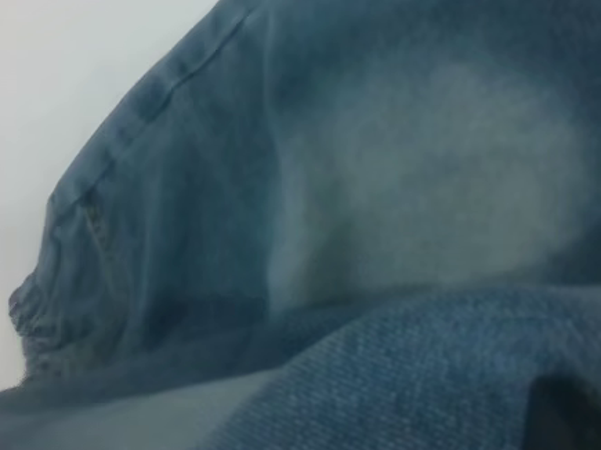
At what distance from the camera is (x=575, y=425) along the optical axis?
0.357 feet

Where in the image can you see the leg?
[433, 177]

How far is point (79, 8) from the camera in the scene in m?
0.47

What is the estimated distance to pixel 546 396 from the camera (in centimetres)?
12.0

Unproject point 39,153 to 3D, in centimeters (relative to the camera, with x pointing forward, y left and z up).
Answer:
(52.0, 16.3, 4.4)

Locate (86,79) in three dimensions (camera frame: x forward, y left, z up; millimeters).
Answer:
(475, 122, 83)

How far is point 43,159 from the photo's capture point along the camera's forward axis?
0.52 metres

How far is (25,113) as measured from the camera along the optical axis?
52.7 centimetres

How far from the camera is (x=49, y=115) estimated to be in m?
0.51

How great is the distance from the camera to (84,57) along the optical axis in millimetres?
473

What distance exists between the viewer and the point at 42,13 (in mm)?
499
